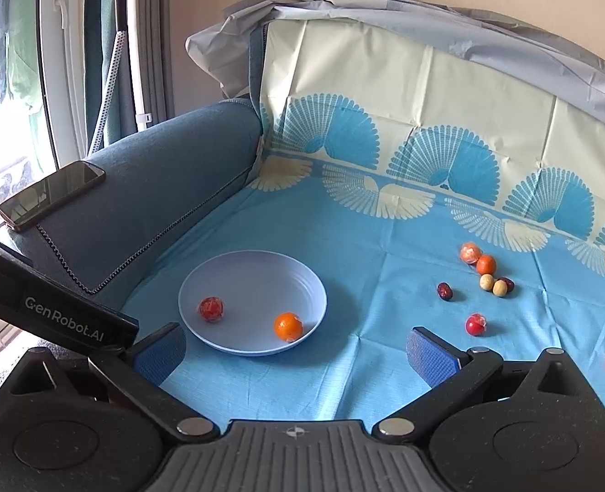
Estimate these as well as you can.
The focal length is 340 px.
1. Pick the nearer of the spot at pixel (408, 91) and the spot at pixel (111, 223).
The spot at pixel (111, 223)
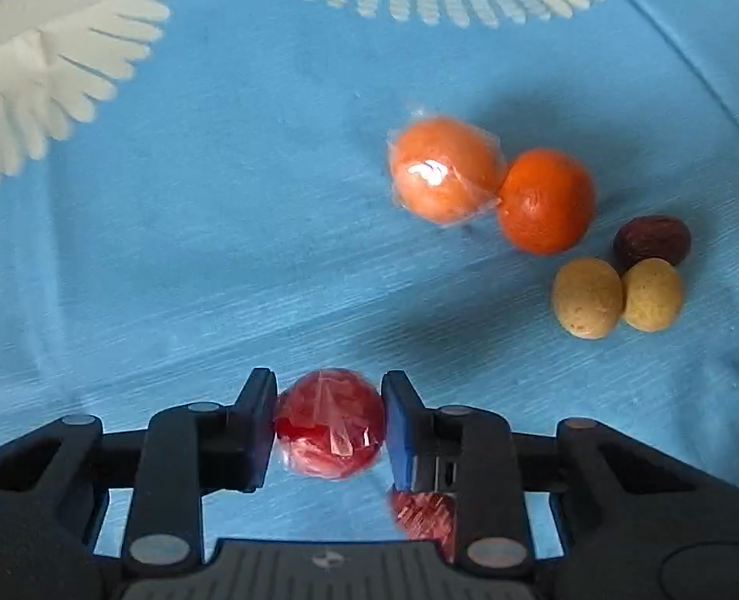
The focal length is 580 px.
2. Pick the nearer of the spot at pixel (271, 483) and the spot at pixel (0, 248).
The spot at pixel (271, 483)
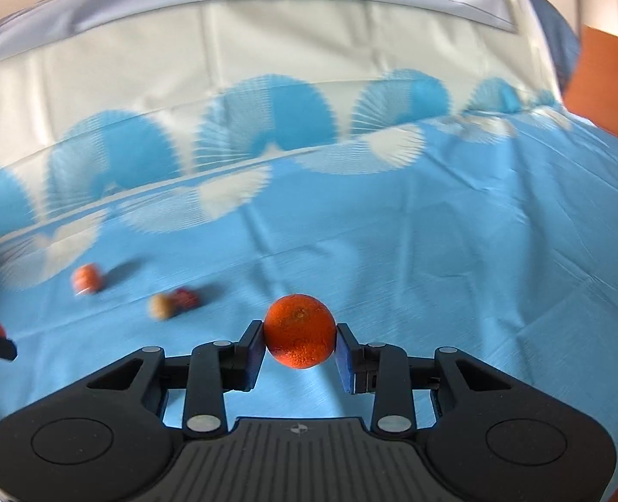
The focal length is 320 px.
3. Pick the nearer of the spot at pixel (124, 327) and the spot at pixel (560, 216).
The spot at pixel (124, 327)
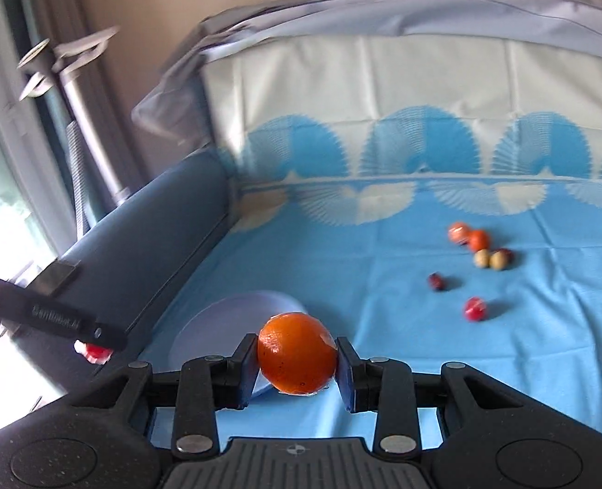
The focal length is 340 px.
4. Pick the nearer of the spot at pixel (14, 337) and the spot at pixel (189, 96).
The spot at pixel (14, 337)
